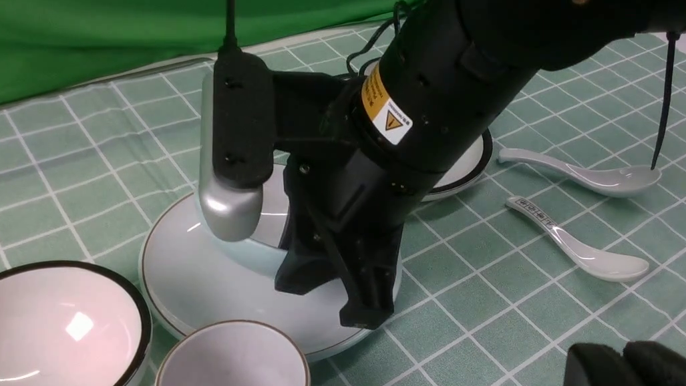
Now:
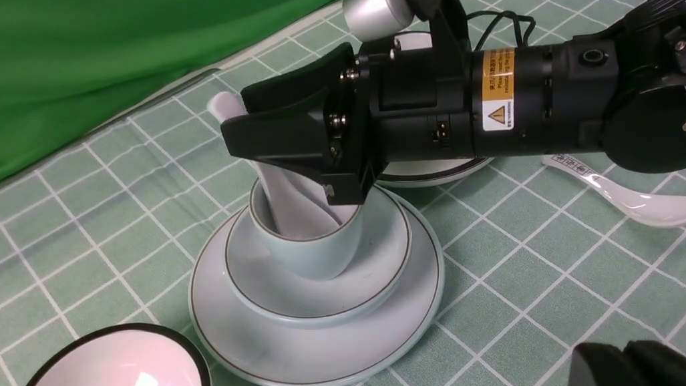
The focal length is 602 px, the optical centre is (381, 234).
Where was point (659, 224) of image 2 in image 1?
[605, 276]
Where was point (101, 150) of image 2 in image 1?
[77, 106]
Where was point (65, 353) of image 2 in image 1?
[2, 277]
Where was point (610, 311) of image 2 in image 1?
[549, 346]
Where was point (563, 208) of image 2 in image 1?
[519, 248]
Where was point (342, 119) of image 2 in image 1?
moved
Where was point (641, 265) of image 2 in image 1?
[584, 311]
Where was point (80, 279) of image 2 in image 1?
[28, 220]
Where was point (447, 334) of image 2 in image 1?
[392, 339]
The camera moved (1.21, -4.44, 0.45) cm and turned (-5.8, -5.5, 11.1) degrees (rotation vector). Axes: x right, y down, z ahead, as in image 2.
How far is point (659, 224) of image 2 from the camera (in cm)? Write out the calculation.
In image 1: (605, 276)
Lens distortion: small
Corrected for the turn = (605, 276) rotated by (5.8, 5.5, -11.1) degrees = (672, 164)
Parallax in y = 164 - 224 = -60 px
Pixels from centre = 164 - 234 = -70 px
Depth = (focal length * move down - pixels from centre * move ahead) / parallax = (602 * (-4.44) - (-70) * 0.45) / (-60) = (-2672.88 - (-31.5)) / (-60) = -2641.38 / (-60) = 44.0 cm
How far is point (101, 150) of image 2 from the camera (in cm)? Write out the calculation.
In image 1: (77, 106)
Lens distortion: small
Corrected for the turn = (77, 106) rotated by (5.8, 5.5, -11.1) degrees = (117, 103)
Parallax in y = 103 - 150 = -47 px
Pixels from centre = 103 - 234 = -131 px
Depth = (focal length * move down - pixels from centre * move ahead) / parallax = (602 * (-4.44) - (-131) * 0.45) / (-47) = (-2672.88 - (-58.95)) / (-47) = -2613.93 / (-47) = 55.6 cm
